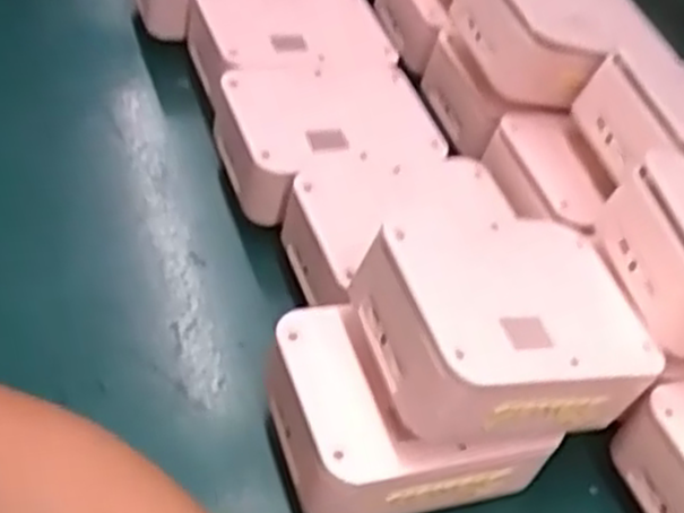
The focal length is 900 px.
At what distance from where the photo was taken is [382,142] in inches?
21.85

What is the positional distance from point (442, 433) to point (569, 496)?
10.4 cm

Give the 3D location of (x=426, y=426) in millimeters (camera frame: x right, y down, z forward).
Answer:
(38, 75, 397)

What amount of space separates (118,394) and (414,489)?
17.4 centimetres

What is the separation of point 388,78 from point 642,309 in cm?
25.2

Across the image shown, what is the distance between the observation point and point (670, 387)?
0.438m

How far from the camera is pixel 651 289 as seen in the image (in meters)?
0.435

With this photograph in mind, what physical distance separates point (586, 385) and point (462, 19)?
284mm

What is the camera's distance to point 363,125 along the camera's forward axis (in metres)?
0.561

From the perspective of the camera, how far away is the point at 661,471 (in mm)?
421

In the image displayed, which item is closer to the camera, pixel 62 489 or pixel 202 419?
pixel 62 489

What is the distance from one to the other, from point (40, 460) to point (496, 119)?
1.118 feet

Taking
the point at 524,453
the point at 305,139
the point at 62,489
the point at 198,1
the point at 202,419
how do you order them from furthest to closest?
the point at 198,1
the point at 305,139
the point at 202,419
the point at 524,453
the point at 62,489

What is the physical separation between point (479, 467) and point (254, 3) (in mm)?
374

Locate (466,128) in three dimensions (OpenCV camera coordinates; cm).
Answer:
(8.1, -8.3, 58.7)

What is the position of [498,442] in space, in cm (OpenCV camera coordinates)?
(7.2, 8.5, 41.0)

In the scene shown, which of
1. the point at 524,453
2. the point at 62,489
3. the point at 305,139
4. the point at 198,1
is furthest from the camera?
the point at 198,1

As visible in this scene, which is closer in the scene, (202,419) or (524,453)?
(524,453)

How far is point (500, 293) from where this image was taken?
0.408 m

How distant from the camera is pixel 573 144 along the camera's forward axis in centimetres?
57.1

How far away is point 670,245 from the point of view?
1.428 feet

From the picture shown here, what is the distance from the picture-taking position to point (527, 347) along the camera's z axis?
15.39 inches

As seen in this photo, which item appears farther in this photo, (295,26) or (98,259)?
(295,26)
